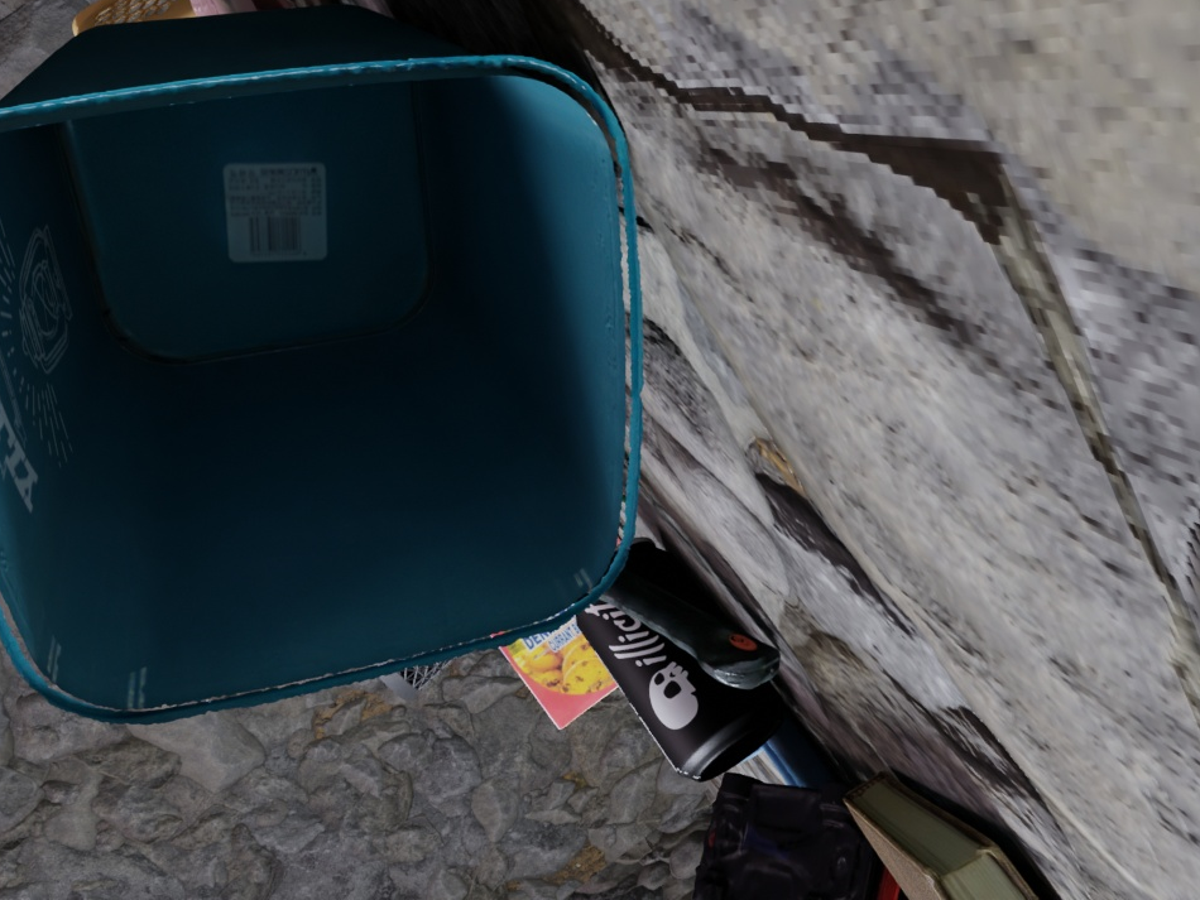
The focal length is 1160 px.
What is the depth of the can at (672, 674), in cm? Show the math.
Endpoints: (621, 571), (778, 728)
True size: about 14.3 cm
Size in pixels = sqrt((778 - 621)^2 + (728 - 571)^2) = 222 px
Distance = focal length * true size / size in pixels = 1160 * 14.3 / 222 = 74.7 cm
